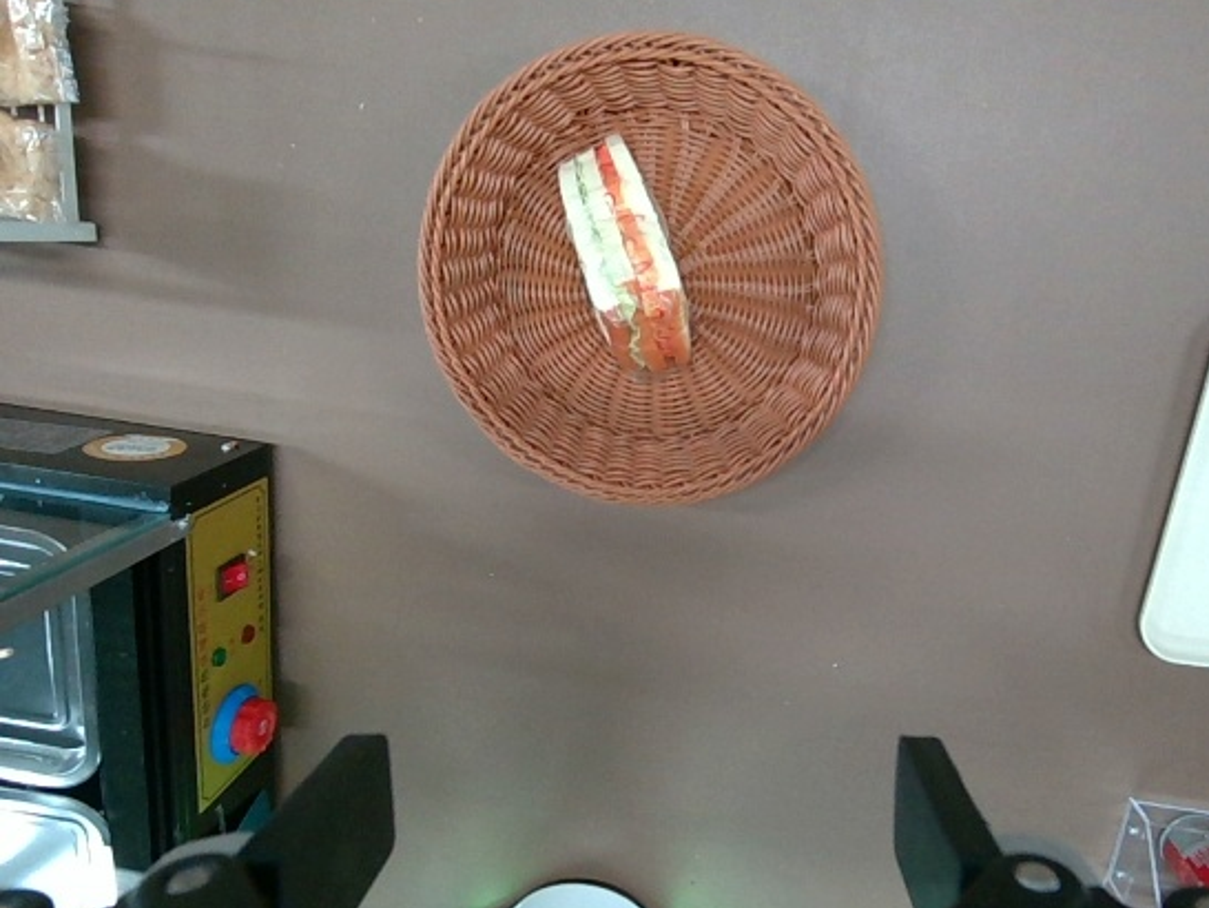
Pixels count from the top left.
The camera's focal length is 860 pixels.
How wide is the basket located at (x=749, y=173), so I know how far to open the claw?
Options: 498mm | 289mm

289mm

